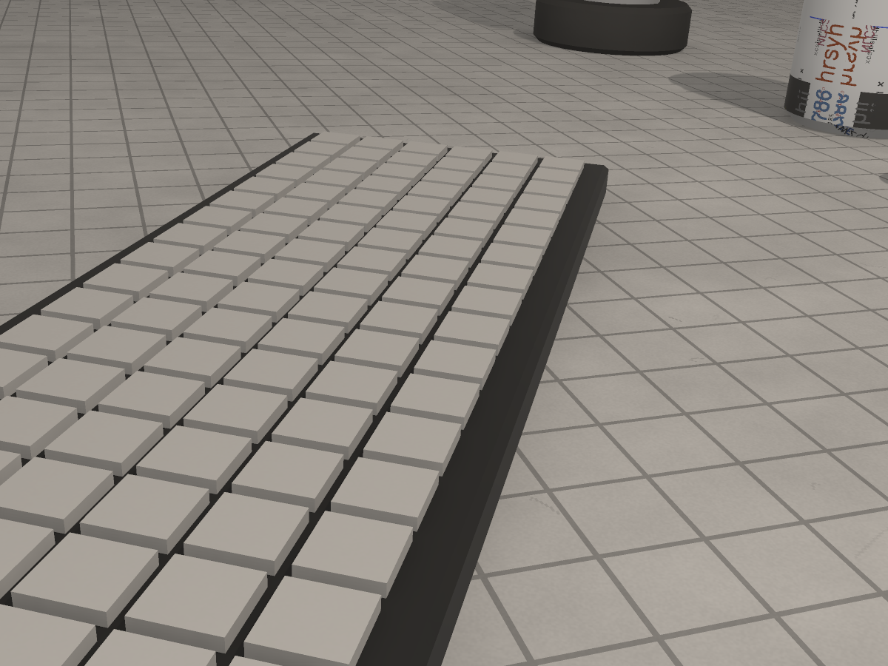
point <436, 58> depth estimate = 72 centimeters
point <126, 376> depth estimate = 23 centimeters
the keyboard at <284, 411> depth estimate = 22 centimeters
point <869, 74> depth estimate = 54 centimeters
point <452, 627> depth estimate = 17 centimeters
